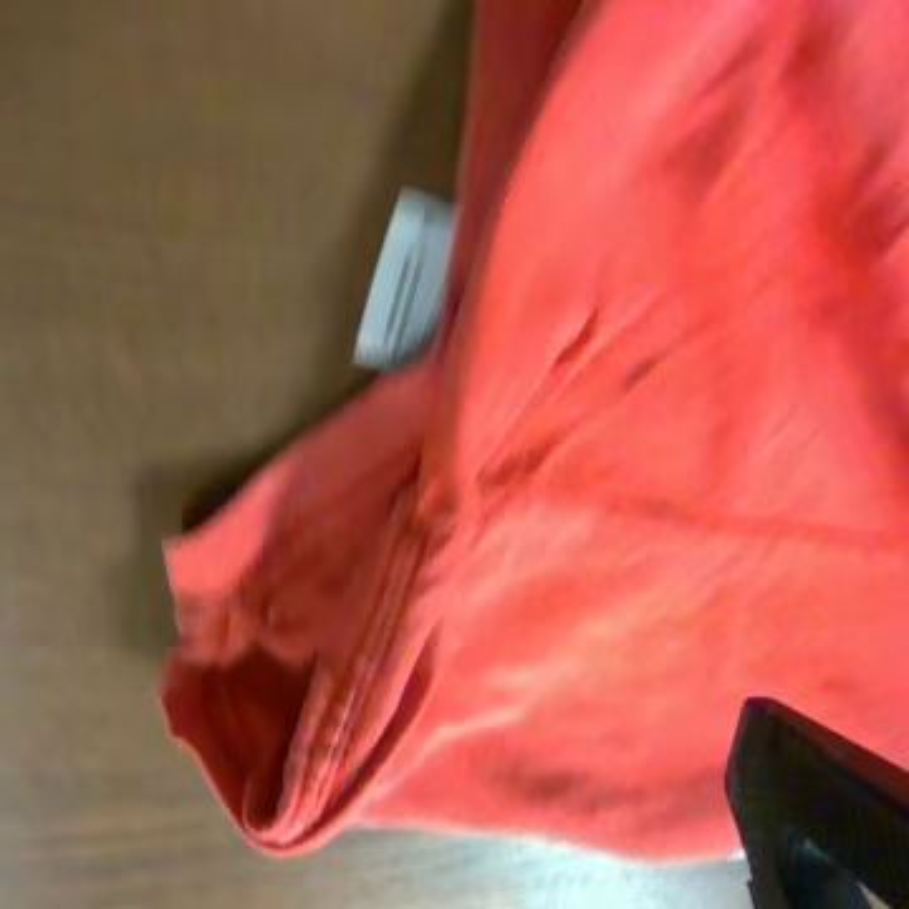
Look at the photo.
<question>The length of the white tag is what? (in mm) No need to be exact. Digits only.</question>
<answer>38</answer>
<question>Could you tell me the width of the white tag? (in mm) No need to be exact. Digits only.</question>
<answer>16</answer>
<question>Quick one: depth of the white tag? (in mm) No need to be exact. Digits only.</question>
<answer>177</answer>
